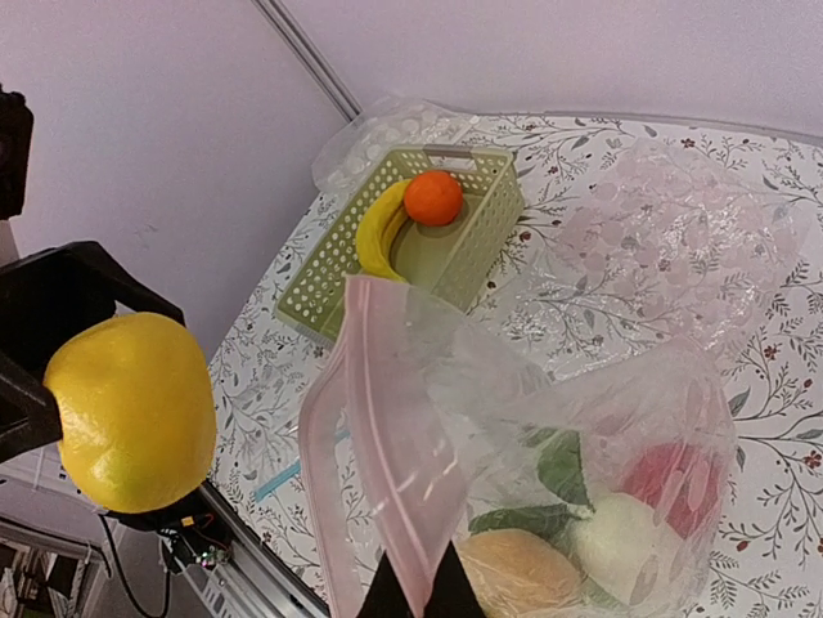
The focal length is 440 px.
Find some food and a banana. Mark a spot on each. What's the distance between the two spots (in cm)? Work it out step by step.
Food: pixel (432, 200), depth ≈ 53.6 cm
Banana: pixel (383, 218), depth ≈ 56.2 cm
Difference across the image ≈ 6.5 cm
Depth difference = 56.2 - 53.6 = 2.6 cm
Distance = √(difference across the image² + depth difference²) = √(6.5² + 2.6²) = 7.0 cm
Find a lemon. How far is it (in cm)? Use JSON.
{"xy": [130, 383], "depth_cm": 10.9}
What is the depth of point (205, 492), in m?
0.543
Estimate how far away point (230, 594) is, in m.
0.438
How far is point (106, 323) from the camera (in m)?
0.122
